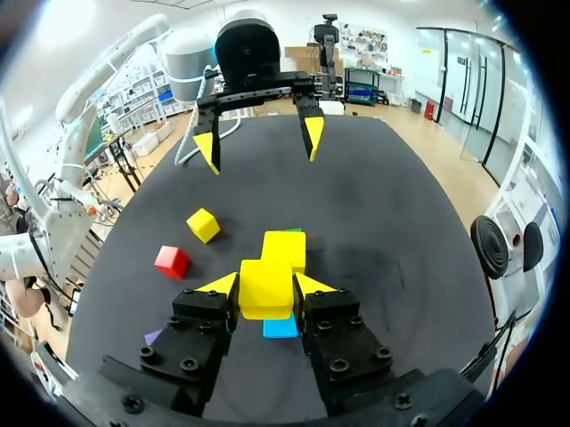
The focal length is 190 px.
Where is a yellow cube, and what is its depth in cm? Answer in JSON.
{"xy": [202, 222], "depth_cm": 23.2}
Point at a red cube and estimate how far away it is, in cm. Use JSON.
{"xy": [173, 261], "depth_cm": 19.2}
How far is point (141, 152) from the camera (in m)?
2.370
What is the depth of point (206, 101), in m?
0.179
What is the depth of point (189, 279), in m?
0.207
